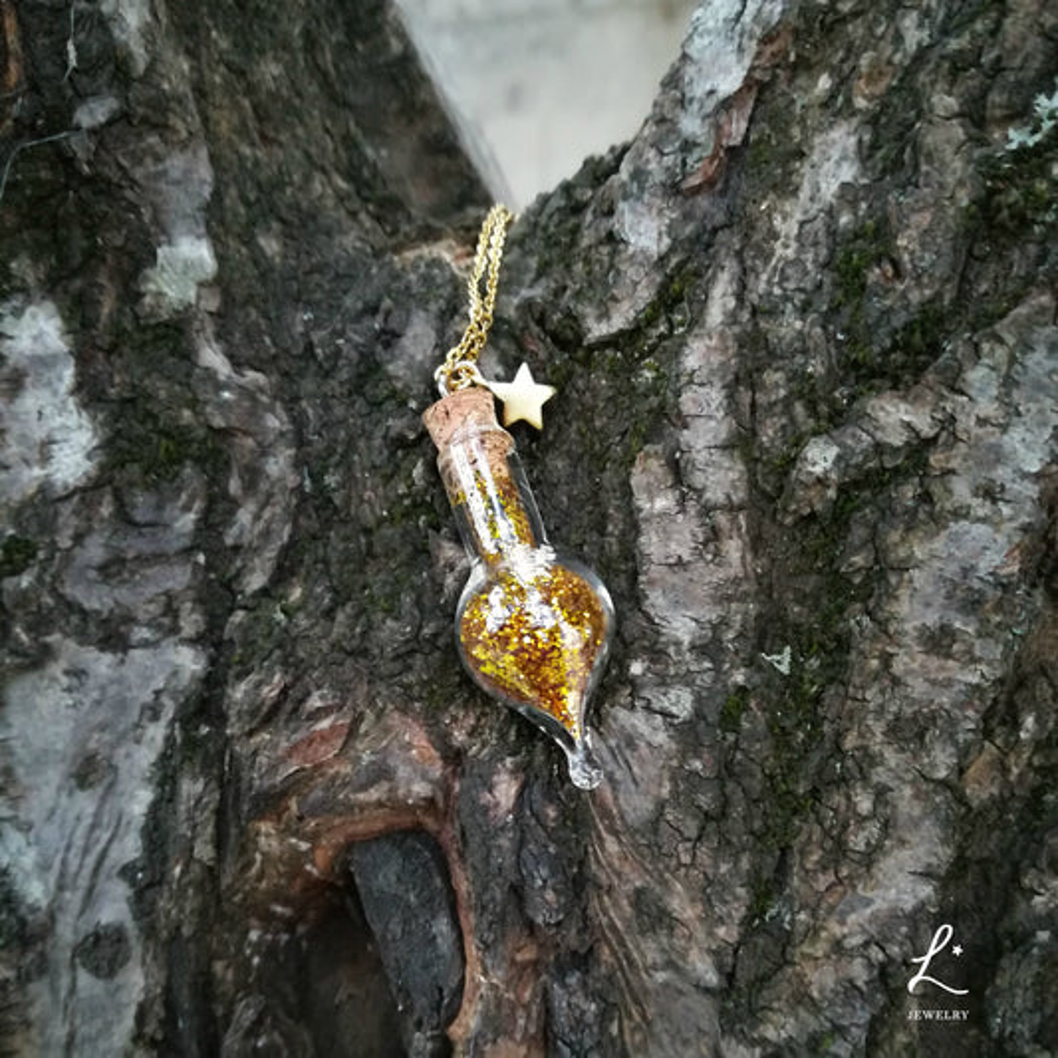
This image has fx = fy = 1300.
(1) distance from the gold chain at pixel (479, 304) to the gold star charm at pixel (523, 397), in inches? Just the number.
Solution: 0.5
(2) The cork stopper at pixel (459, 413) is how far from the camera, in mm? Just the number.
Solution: 135
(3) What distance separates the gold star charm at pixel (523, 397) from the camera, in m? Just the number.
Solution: 0.137
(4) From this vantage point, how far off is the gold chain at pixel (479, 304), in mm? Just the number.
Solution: 142
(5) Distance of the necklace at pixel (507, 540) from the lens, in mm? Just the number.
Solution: 131
